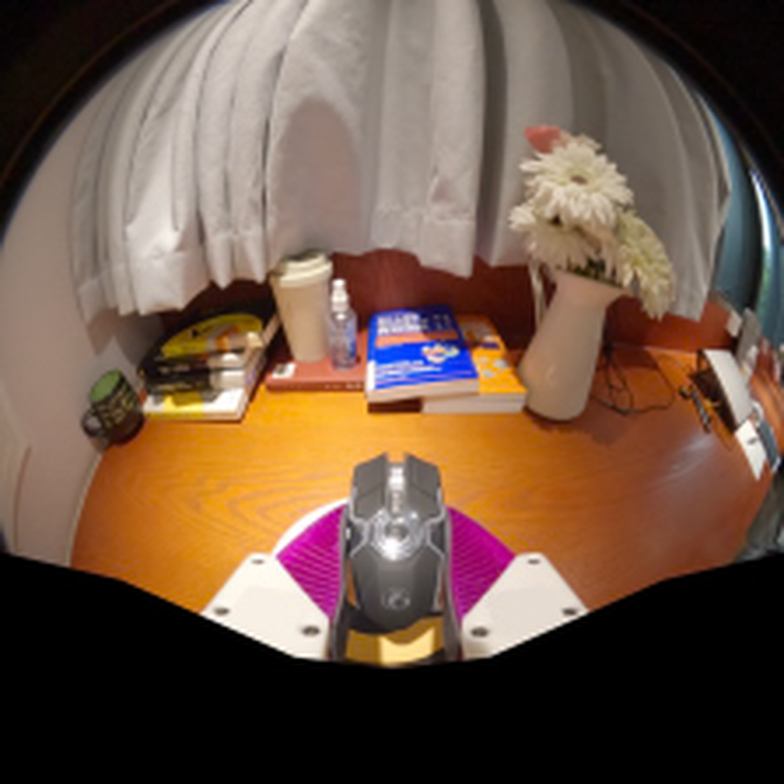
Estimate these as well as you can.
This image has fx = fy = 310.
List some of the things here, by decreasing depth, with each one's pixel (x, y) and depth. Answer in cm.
1. red book: [285, 372], 46.2 cm
2. blue book: [411, 351], 45.2 cm
3. yellow black book: [225, 337], 41.4 cm
4. orange book: [502, 390], 41.2 cm
5. clear spray bottle: [344, 320], 41.0 cm
6. white flower vase: [558, 365], 37.9 cm
7. white flower: [558, 246], 26.0 cm
8. white flower: [572, 183], 19.7 cm

